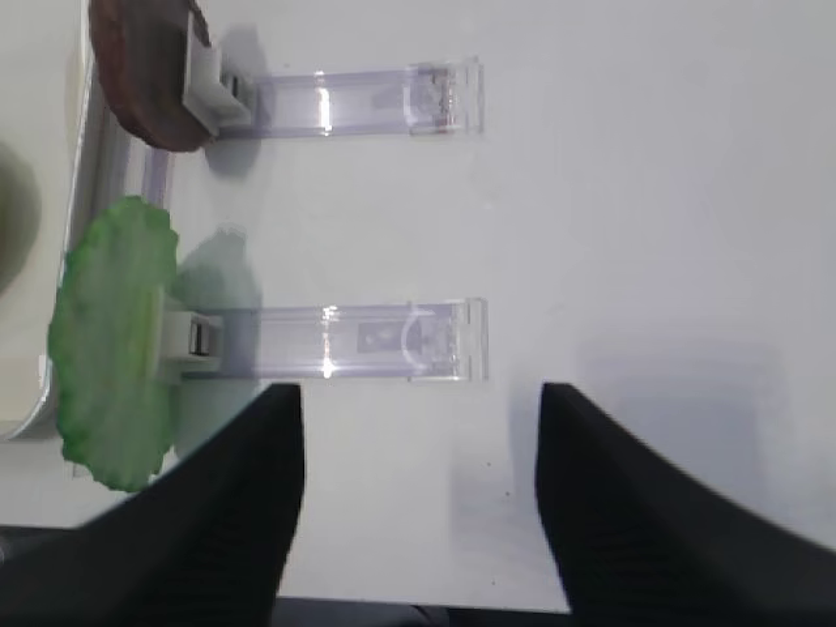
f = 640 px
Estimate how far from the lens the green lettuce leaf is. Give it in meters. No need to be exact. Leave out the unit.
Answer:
0.24
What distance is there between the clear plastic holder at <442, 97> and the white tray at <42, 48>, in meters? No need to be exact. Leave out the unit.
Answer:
0.23
